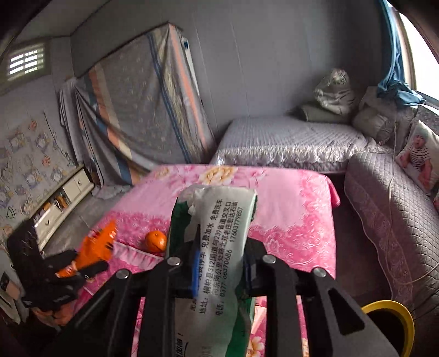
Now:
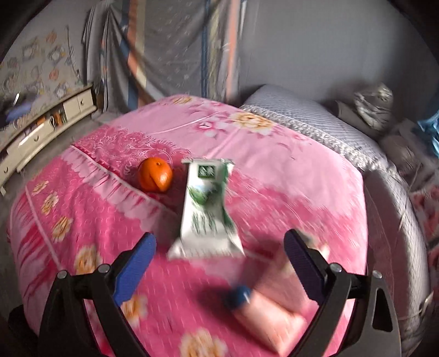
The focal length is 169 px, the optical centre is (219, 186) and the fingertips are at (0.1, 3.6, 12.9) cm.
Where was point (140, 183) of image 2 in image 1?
[149, 249]
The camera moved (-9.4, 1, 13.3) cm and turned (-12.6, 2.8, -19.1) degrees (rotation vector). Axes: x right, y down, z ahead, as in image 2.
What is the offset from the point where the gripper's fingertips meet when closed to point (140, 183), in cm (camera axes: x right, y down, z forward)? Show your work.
Same point in image 1: (149, 249)
Lens distortion: too large to triangulate
Estimated depth ~ 24.4 cm
Right of the camera ~ -12.4 cm
Down from the camera ~ -0.5 cm
Offset = (right, down, depth) - fingertips = (-12.4, -0.5, 24.4) - (0.1, 3.6, 12.9) = (-12.5, -4.1, 11.5) cm
Between the fingers? no
